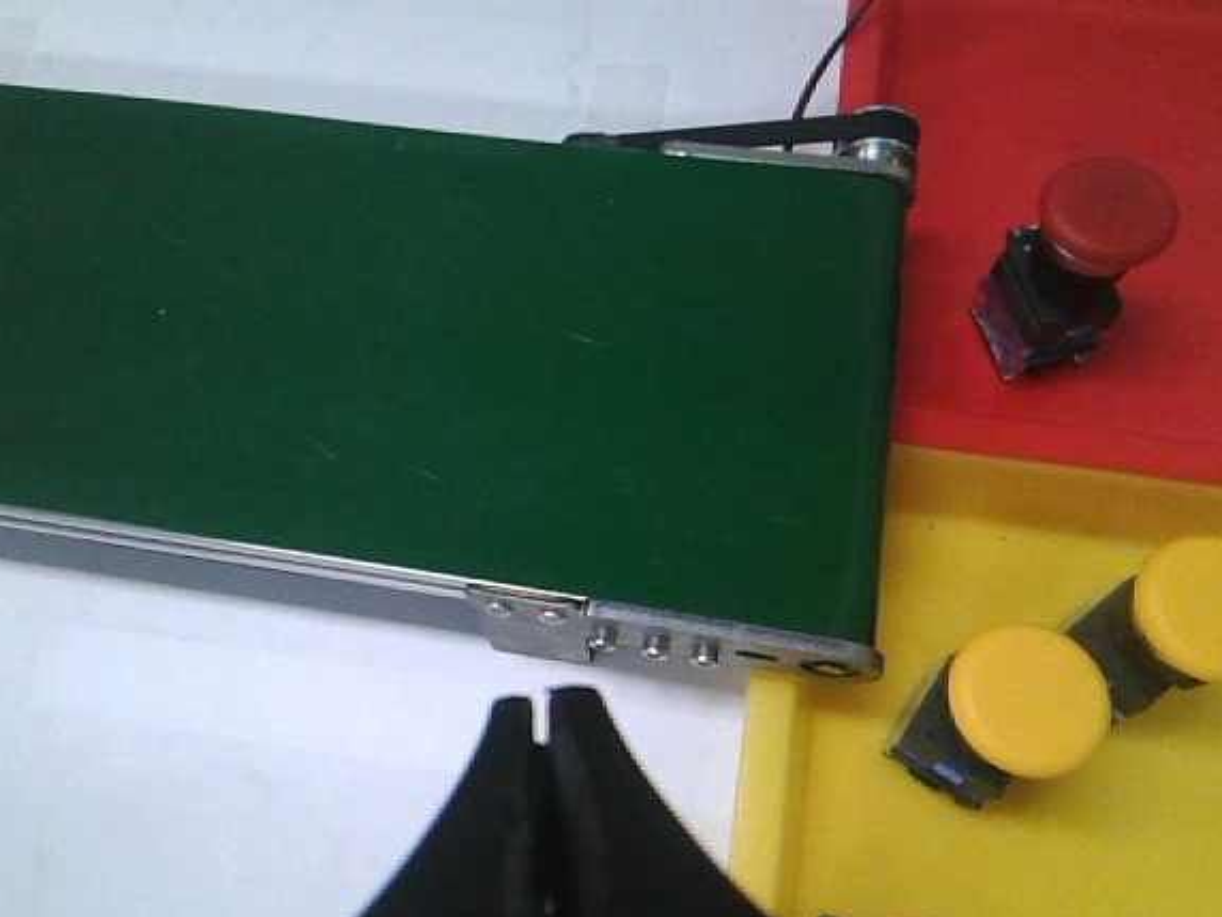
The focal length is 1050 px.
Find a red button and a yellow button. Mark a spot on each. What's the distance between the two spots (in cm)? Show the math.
Red button: pixel (1107, 212), depth ≈ 30.9 cm
Yellow button: pixel (1026, 689), depth ≈ 26.3 cm
Difference across the image ≈ 13.8 cm
Depth difference = 30.9 - 26.3 = 4.6 cm
Distance = sqrt(difference across the image^2 + depth difference^2) = sqrt(13.8^2 + 4.6^2) = 14.5 cm
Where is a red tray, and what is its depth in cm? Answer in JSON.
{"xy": [1022, 86], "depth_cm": 41.8}
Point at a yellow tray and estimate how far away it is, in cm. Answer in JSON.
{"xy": [1088, 881], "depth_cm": 31.3}
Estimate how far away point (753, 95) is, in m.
0.43
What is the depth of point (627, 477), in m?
0.30
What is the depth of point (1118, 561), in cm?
34.9
